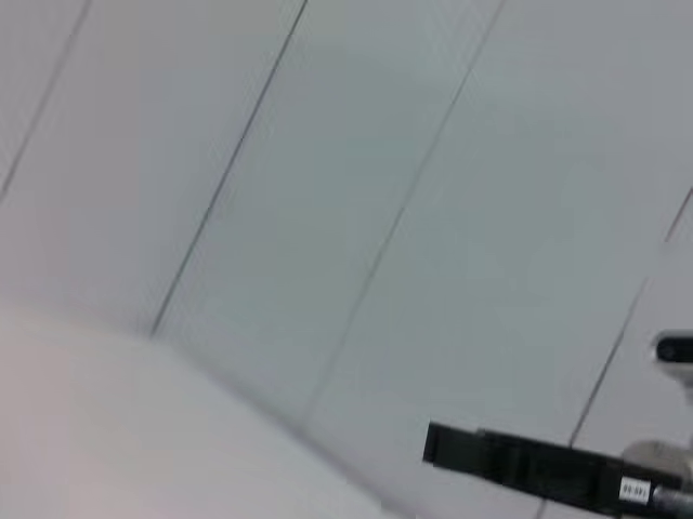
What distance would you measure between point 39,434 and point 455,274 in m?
0.60

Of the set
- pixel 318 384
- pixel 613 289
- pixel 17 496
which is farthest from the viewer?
pixel 318 384

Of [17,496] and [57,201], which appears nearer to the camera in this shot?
[17,496]

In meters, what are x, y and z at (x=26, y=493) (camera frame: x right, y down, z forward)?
(-0.268, 0.198, 0.572)

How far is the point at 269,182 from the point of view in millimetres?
1237

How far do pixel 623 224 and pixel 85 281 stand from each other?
85.2cm

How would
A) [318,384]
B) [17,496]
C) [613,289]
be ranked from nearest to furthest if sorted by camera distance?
[17,496] → [613,289] → [318,384]

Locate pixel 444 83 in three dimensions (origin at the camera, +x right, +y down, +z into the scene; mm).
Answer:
(173, -296, 1088)

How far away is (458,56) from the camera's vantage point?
1085mm

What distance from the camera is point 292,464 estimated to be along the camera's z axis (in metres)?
0.98

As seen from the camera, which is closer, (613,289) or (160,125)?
(613,289)

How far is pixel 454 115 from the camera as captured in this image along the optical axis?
1067 millimetres

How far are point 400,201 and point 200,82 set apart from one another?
41.2 cm

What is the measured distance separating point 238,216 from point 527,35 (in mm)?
595

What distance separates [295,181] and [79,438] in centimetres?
61.9

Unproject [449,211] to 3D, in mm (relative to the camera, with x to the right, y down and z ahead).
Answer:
(173, -82, 1032)

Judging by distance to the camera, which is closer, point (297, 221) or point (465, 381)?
point (465, 381)

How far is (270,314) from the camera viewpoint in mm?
1168

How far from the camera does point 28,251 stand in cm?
103.7

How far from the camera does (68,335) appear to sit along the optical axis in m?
1.12

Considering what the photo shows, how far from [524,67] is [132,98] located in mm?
621

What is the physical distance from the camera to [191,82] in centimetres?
114.7

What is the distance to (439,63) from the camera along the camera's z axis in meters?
1.10
